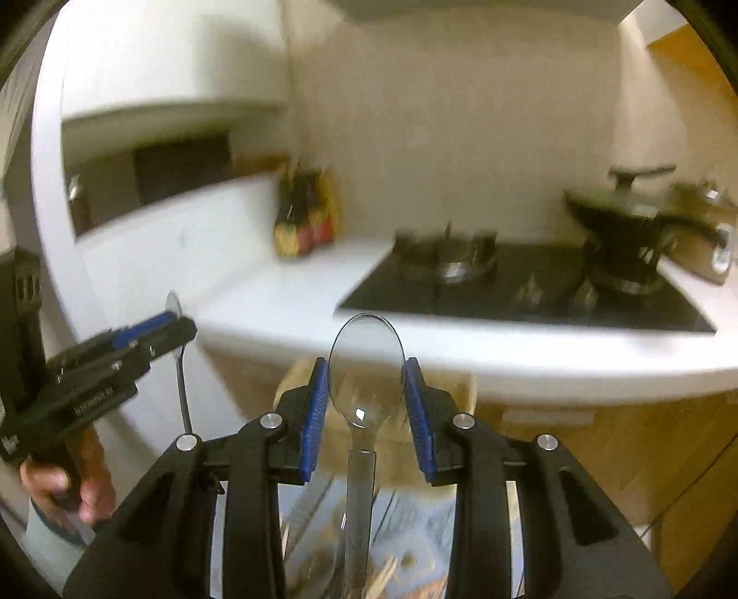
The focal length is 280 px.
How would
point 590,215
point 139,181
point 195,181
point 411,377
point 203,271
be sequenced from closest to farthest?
point 411,377 < point 590,215 < point 203,271 < point 139,181 < point 195,181

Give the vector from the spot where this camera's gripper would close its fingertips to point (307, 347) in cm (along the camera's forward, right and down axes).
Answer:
(27.7, -8.8, 3.2)

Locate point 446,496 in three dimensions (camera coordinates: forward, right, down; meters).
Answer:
(0.264, 0.092, 0.228)

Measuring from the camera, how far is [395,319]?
0.429 m

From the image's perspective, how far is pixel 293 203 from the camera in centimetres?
73.6

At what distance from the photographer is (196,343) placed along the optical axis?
563mm

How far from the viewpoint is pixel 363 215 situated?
90.2 centimetres

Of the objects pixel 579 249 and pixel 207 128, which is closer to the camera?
pixel 579 249

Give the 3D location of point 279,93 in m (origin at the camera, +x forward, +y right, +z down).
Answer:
(0.708, -0.286, -0.672)

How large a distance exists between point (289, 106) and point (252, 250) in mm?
532

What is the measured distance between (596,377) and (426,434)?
0.313 meters

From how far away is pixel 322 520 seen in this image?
0.853 ft

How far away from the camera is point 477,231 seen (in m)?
0.788

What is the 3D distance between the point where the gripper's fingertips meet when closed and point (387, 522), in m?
0.247

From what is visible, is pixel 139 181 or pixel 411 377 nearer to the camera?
pixel 411 377

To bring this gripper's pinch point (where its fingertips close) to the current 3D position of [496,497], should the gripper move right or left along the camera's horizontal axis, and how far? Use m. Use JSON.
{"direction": "right", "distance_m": 0.029}

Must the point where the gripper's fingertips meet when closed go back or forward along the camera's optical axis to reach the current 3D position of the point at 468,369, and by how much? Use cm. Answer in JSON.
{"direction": "forward", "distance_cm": 18.7}

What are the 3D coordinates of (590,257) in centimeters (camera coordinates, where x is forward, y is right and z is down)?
(45.9, 47.1, -9.0)

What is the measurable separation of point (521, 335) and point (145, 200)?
1075mm

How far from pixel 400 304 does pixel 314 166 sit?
57.5 centimetres

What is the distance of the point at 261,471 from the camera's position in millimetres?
62

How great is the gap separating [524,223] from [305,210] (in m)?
0.637

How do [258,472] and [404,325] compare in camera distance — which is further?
[404,325]

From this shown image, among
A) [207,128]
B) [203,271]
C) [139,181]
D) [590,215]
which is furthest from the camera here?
[207,128]

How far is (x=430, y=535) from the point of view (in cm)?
22.5

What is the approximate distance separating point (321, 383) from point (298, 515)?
28.7 cm

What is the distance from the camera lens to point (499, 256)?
1.927ft
